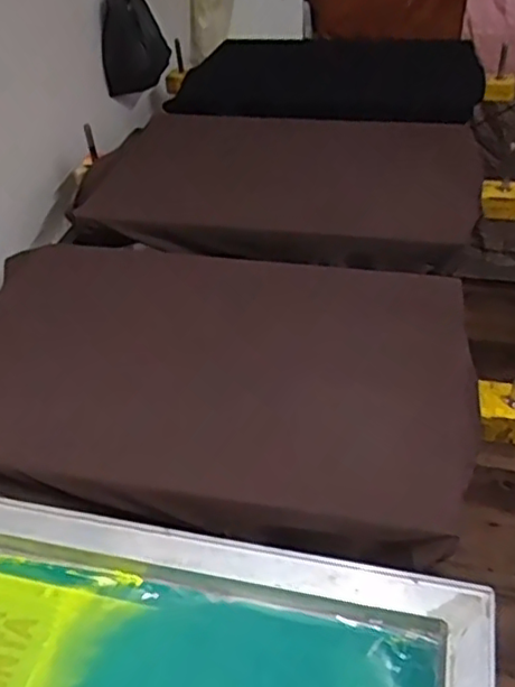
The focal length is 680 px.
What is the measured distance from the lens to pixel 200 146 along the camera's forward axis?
1481 millimetres

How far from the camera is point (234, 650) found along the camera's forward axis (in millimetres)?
547

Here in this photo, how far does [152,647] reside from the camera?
549 millimetres

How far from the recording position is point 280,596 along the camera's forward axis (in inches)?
22.11

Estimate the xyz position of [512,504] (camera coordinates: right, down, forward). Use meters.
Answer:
(0.616, 0.389, 1.646)

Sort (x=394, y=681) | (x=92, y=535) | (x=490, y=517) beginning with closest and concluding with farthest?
(x=394, y=681), (x=92, y=535), (x=490, y=517)

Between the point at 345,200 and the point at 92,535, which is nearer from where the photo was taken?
the point at 92,535

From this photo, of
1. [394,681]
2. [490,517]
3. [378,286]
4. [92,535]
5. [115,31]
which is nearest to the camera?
[394,681]

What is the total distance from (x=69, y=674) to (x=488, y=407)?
0.499 metres

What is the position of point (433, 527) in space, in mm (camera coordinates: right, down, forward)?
(163, 170, 632)

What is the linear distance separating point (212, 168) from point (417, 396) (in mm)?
930

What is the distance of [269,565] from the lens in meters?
0.578

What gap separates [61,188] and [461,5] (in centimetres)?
101.1

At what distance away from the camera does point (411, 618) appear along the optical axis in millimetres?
539

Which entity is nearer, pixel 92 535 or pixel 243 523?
pixel 92 535

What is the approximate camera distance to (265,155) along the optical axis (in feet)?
4.778

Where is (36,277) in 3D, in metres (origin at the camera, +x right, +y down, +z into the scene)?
(-0.329, -0.098, 1.020)

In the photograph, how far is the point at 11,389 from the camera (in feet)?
2.513

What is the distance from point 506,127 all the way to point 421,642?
5.067ft

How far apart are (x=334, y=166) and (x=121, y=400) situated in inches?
33.37

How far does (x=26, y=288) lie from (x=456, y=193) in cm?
83.6

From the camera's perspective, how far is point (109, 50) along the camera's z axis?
1.417 m
